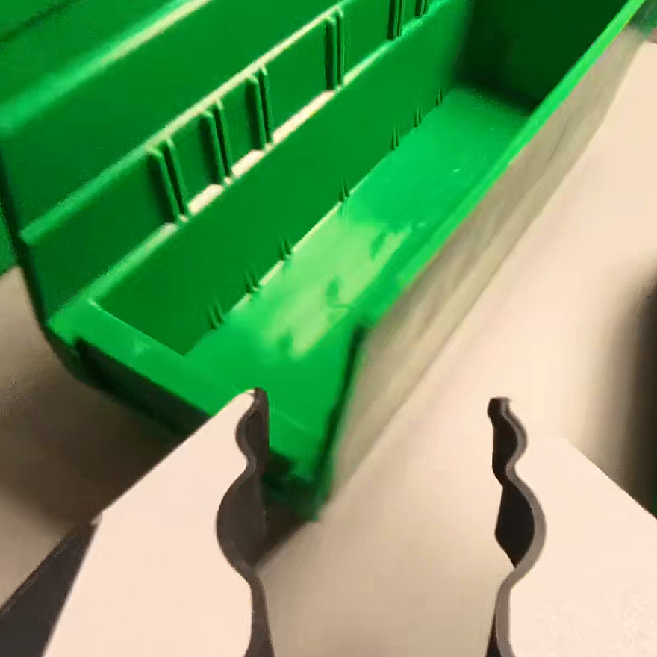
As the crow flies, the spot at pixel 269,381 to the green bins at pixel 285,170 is 3.1 inches.
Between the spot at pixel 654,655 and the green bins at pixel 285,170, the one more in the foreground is the spot at pixel 654,655.
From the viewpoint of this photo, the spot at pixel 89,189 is 6.8 inches away.
